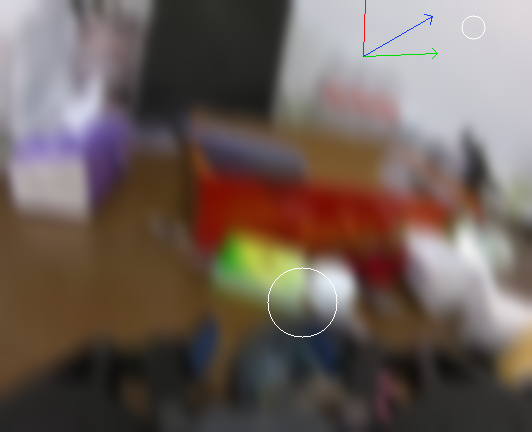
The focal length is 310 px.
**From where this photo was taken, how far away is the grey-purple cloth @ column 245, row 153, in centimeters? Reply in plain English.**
The image puts the grey-purple cloth @ column 245, row 153 at a depth of 22.6 cm.

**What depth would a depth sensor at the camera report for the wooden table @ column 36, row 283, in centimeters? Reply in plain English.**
The range from the camera to the wooden table @ column 36, row 283 is 18.6 cm.

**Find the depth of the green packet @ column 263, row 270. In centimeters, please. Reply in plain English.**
Seen from the camera, the green packet @ column 263, row 270 lies at a depth of 21.7 cm.

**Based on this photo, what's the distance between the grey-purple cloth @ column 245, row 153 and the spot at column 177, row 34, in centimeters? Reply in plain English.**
A straight line from the grey-purple cloth @ column 245, row 153 to the spot at column 177, row 34 would be 39.6 cm long.

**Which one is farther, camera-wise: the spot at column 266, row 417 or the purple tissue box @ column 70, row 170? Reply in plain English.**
Seen from the camera, of the spot at column 266, row 417 and the purple tissue box @ column 70, row 170 the further one is the purple tissue box @ column 70, row 170.

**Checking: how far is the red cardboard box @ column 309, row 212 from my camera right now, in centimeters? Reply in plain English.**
The camera sees the red cardboard box @ column 309, row 212 at a depth of 25.3 cm.

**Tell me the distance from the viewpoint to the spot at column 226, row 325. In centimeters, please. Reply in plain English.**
Measured from the camera, the spot at column 226, row 325 is 19.4 cm away.

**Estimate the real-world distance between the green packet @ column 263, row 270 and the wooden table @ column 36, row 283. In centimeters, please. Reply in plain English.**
The segment joining the green packet @ column 263, row 270 and the wooden table @ column 36, row 283 has a length of 17.4 cm.

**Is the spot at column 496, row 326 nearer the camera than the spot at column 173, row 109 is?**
Yep

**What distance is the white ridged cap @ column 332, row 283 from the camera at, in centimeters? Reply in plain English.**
The depth of the white ridged cap @ column 332, row 283 is 22.5 cm.

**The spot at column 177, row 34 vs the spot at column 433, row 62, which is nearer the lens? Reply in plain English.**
Of the spot at column 177, row 34 and the spot at column 433, row 62, the shallower in depth is the spot at column 177, row 34.

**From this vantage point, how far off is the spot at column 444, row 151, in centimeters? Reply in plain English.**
Judging by eye, the spot at column 444, row 151 is 68.8 cm from the camera.

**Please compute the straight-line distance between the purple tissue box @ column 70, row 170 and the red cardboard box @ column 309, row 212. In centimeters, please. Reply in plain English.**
The purple tissue box @ column 70, row 170 and the red cardboard box @ column 309, row 212 are 22.1 cm apart.

